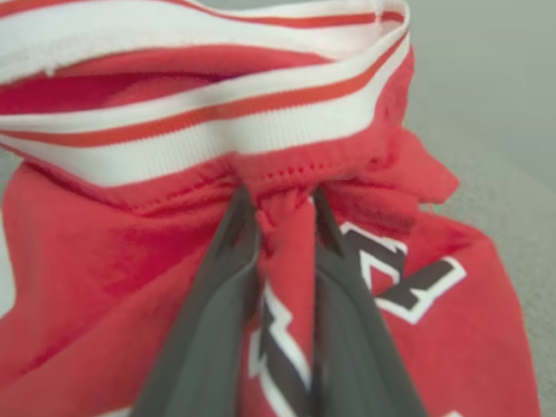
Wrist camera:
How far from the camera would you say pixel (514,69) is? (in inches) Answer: Somewhere near 19.4 inches.
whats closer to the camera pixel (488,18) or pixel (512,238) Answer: Pixel (512,238), I think.
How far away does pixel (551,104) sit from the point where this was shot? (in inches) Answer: Somewhere near 19.6 inches.
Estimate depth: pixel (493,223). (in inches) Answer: 8.9 inches or so.
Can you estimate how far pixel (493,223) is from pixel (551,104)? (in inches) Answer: They're about 14.6 inches apart.
